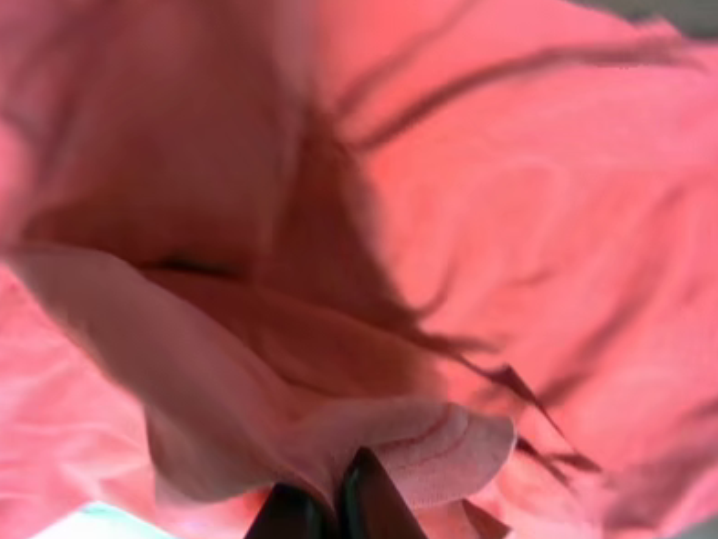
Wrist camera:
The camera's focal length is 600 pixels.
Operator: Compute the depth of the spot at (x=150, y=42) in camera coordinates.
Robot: 9.6 in.
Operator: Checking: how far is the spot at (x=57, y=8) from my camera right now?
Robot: 9.3 in.
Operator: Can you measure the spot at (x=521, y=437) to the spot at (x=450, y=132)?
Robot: 6.6 in.
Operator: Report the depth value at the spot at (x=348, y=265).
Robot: 11.4 in.
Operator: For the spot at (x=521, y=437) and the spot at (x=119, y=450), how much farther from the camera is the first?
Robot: 3.5 in.
